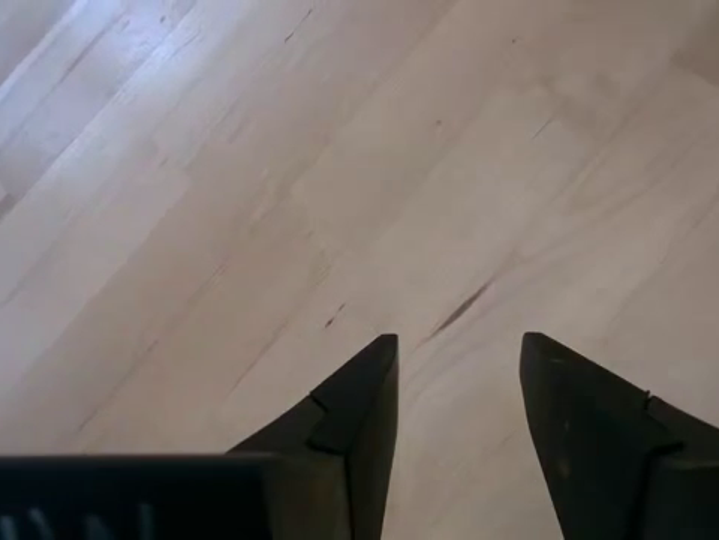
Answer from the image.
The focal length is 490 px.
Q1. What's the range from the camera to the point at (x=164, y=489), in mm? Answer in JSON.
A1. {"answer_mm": 37}

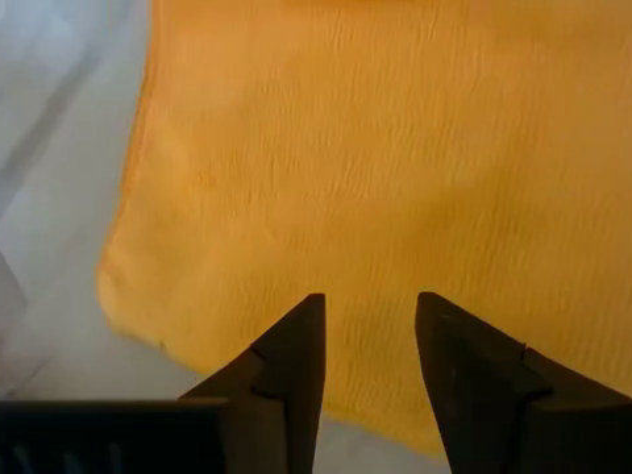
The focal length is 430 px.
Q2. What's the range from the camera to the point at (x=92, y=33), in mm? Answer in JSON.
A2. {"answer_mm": 192}

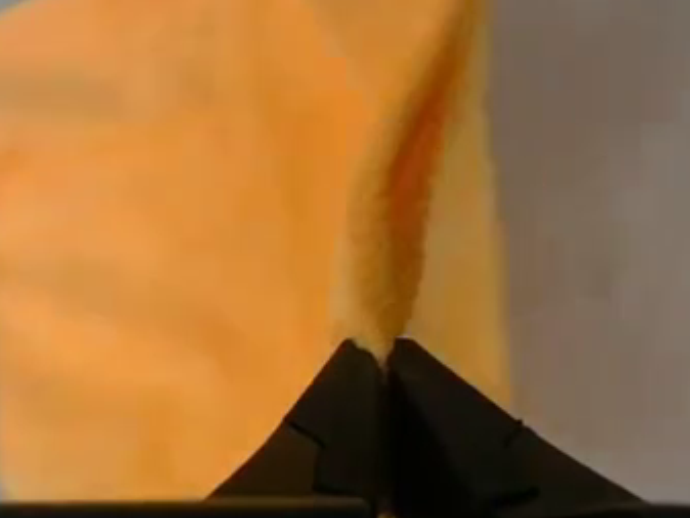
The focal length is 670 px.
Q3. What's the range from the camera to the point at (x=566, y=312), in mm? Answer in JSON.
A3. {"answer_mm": 194}

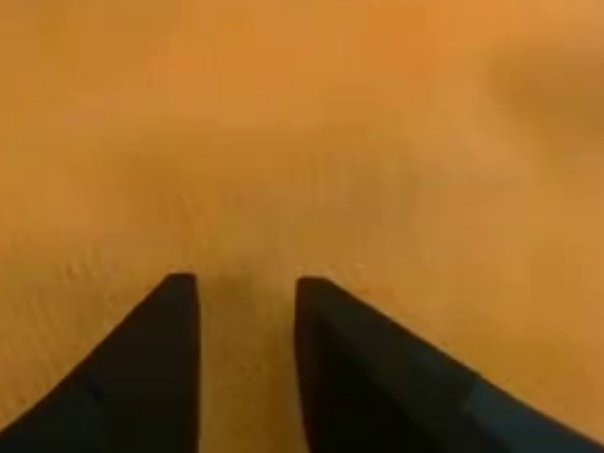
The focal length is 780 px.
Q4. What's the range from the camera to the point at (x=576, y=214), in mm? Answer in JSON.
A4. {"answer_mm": 125}

